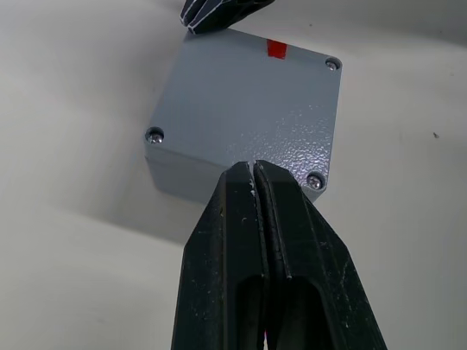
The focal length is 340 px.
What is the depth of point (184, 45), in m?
0.148
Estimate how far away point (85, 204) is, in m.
0.177
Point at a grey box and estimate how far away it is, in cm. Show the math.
Position in the image: (235, 104)
Opposite edges: (156, 108), (333, 130)
Size in pixels = √((333 - 156)² + (130 - 108)²) = 178 px
Physical size ≈ 7.2 cm
Depth = focal length · physical size / size in pixels = 340 · 7.2 / 178 = 13.8 cm
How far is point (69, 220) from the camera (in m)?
0.173
